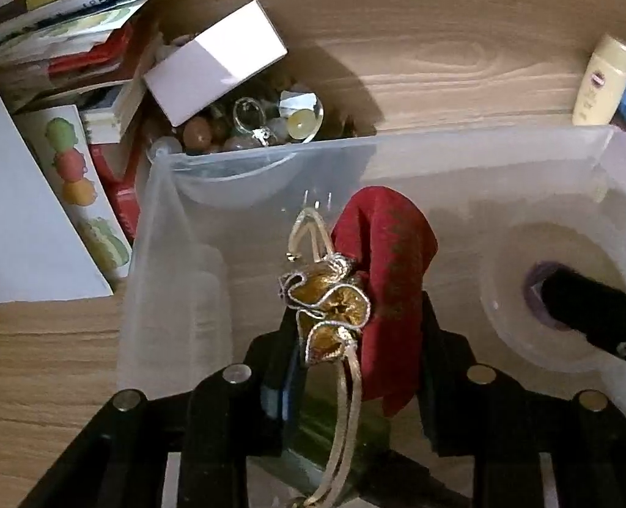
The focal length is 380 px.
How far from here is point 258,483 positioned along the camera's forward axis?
5.42 inches

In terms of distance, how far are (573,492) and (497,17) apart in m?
0.304

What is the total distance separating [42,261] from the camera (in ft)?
0.566

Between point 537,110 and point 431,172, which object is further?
point 537,110

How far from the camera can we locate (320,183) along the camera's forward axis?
0.173m

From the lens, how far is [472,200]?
19.9cm

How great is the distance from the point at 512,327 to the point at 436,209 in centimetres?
7.8

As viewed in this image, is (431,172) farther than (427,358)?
Yes

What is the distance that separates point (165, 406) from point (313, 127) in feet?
0.531

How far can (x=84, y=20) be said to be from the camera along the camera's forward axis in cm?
11.7

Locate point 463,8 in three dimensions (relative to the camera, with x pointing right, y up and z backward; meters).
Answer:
(0.108, 0.180, -0.217)

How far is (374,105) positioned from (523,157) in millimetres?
138

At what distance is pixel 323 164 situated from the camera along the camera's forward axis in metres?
0.163

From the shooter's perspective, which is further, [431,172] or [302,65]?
[302,65]

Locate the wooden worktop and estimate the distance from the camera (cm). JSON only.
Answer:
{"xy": [422, 16], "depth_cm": 22.1}

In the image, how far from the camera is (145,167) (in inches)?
7.41

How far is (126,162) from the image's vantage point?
17.5cm

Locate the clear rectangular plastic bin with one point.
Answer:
[165,241]

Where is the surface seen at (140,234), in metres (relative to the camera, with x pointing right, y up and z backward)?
(-0.062, 0.005, -0.124)
